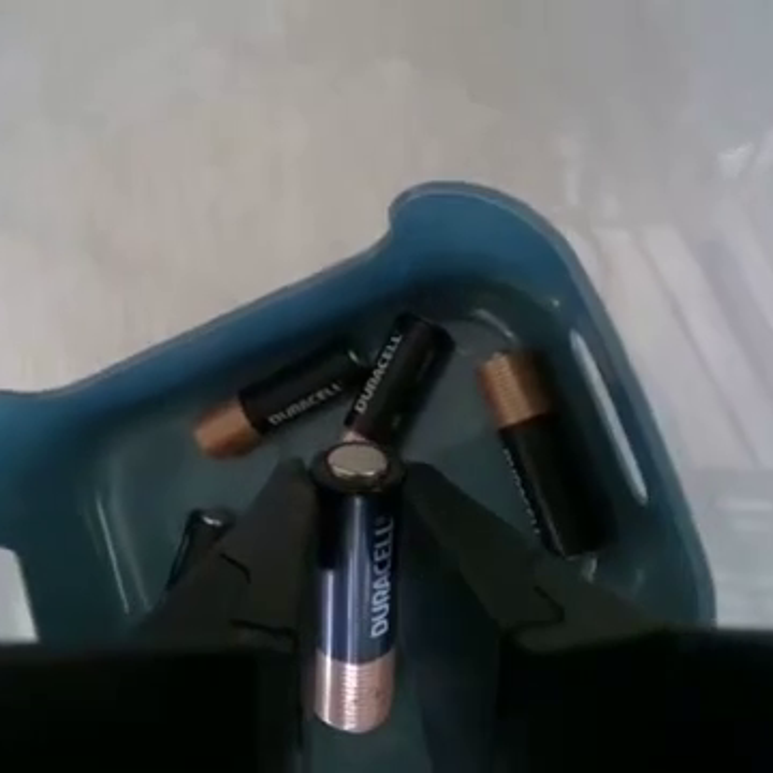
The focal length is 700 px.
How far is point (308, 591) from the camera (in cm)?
7.2
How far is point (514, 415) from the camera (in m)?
0.158
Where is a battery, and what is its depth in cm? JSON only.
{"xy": [357, 473], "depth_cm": 9.7}
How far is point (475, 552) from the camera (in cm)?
7.5
